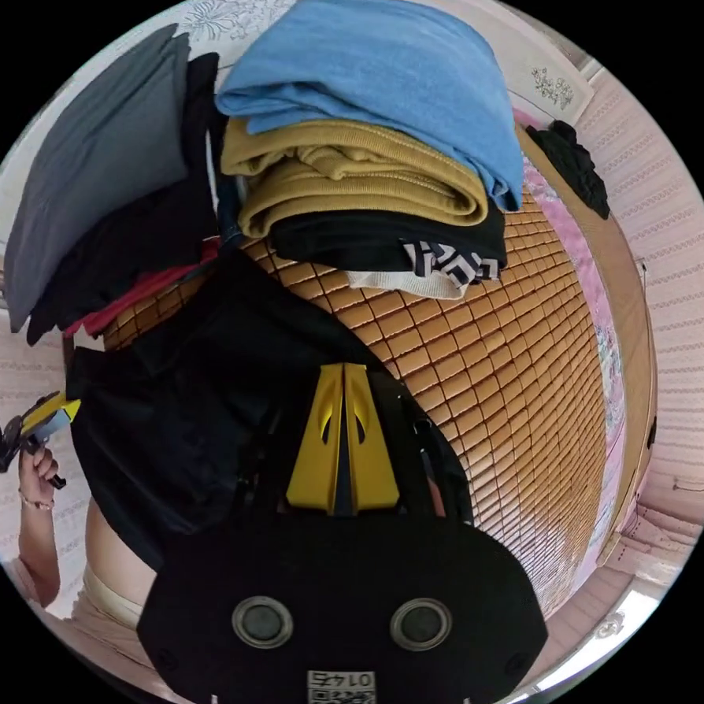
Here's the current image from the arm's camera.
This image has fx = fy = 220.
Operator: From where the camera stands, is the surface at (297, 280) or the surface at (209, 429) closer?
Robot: surface at (209, 429)
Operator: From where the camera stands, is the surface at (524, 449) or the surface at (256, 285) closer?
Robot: surface at (256, 285)
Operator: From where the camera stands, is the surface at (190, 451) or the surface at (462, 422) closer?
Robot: surface at (190, 451)
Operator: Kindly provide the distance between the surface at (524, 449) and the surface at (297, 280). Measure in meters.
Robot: 0.369
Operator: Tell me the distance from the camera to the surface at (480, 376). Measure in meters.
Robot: 0.237
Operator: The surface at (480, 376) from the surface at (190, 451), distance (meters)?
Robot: 0.318
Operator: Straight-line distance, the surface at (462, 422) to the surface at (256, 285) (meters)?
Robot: 0.265
